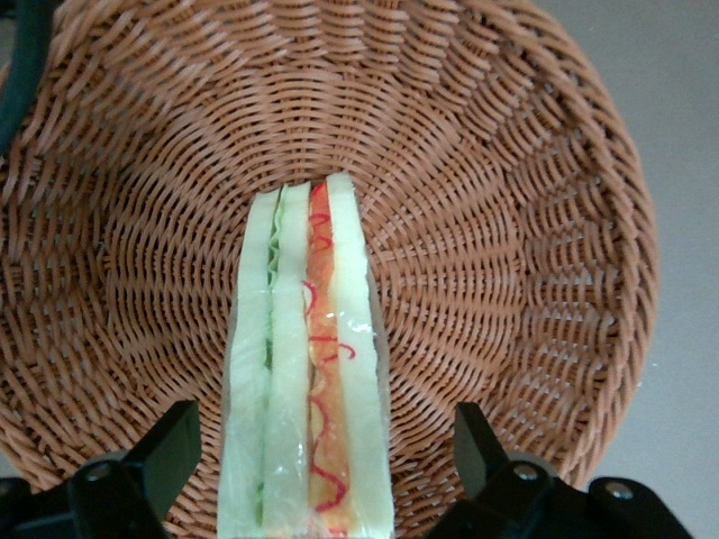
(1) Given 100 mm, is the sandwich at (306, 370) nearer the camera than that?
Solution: No
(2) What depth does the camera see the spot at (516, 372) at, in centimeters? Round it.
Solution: The spot at (516, 372) sits about 22 cm away.
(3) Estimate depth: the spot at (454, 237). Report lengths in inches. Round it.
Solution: 8 in or so.
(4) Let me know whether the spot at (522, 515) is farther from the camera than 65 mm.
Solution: Yes
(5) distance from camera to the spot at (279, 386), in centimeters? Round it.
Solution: 14 cm or so.
